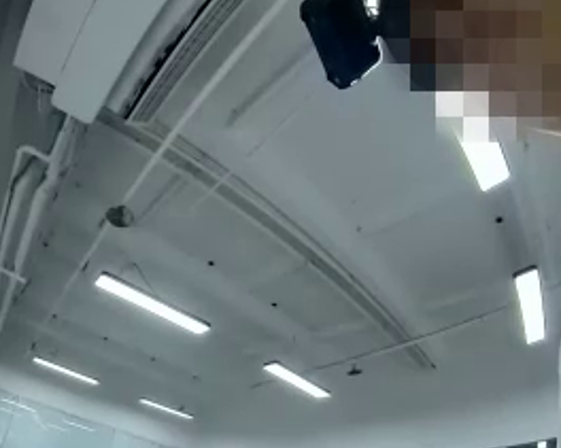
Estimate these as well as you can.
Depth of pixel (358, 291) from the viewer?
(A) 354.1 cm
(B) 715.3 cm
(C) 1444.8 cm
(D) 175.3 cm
(A) 354.1 cm

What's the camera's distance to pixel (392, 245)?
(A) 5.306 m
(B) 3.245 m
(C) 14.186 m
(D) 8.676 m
(B) 3.245 m

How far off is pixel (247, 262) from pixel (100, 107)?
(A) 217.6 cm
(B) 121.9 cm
(A) 217.6 cm

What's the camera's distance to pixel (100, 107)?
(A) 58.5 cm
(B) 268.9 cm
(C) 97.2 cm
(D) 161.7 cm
(D) 161.7 cm

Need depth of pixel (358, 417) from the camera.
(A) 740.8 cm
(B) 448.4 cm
(B) 448.4 cm

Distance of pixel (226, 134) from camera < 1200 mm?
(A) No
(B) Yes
(A) No

